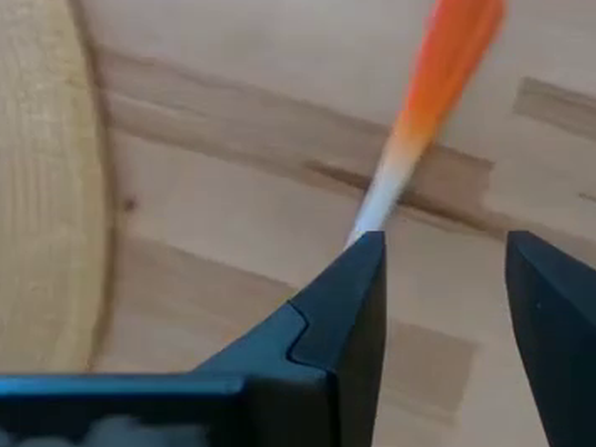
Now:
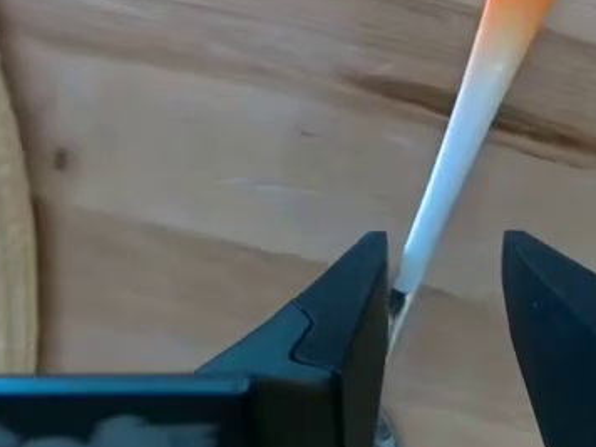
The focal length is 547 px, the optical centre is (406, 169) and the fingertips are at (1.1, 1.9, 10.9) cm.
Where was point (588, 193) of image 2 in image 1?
[462, 249]
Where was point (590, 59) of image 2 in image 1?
[463, 164]
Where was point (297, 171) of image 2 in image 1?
[275, 222]
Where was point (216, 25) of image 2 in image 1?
[235, 131]
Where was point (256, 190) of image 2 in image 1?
[250, 232]
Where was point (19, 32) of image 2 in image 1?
[118, 127]
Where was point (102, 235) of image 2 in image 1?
[150, 254]
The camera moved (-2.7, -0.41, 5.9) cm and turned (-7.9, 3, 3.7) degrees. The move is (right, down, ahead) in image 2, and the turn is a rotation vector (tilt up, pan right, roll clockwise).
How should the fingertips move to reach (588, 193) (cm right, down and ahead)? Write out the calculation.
Match in image 1: (462, 249)
Lens distortion: small
With the camera's turn undone = (462, 249) rotated by (7.9, -3, -3.7) degrees = (435, 170)
Parallax in x = 435 - 588 = -153 px
Pixels from centre = 435 - 406 = 29 px
Depth = (focal length * move right - pixels from centre * move ahead) / parallax = (547 * (-2.7) - 29 * 5.9) / (-153) = (-1476.9 - 171.1) / (-153) = -1648 / (-153) = 10.8 cm
Right of the camera = (x - centre x) * depth / focal length = (588 - 406) * 10.8 / 547 = 3.6 cm
Down from the camera = (y - centre y) * depth / focal length = (193 - 169) * 10.8 / 547 = 0.5 cm
Offset = (right, down, depth) - fingertips = (3.6, 0.5, 10.8) - (1.1, 1.9, 10.9) = (2.5, -1.4, -0.1) cm
Would the fingertips close on that exact spot? maybe
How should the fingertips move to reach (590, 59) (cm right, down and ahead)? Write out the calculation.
Match in image 1: (463, 164)
Lens distortion: small
With the camera's turn undone = (463, 164) rotated by (7.9, -3, -3.7) degrees = (432, 85)
Parallax in x = 432 - 590 = -158 px
Pixels from centre = 432 - 406 = 26 px
Depth = (focal length * move right - pixels from centre * move ahead) / parallax = (547 * (-2.7) - 26 * 5.9) / (-158) = (-1476.9 - 153.4) / (-158) = -1630.3 / (-158) = 10.3 cm
Right of the camera = (x - centre x) * depth / focal length = (590 - 406) * 10.3 / 547 = 3.5 cm
Down from the camera = (y - centre y) * depth / focal length = (59 - 169) * 10.3 / 547 = -2.1 cm
Offset = (right, down, depth) - fingertips = (3.5, -2.1, 10.3) - (1.1, 1.9, 10.9) = (2.4, -4.0, -0.6) cm
Would the fingertips close on that exact spot? no
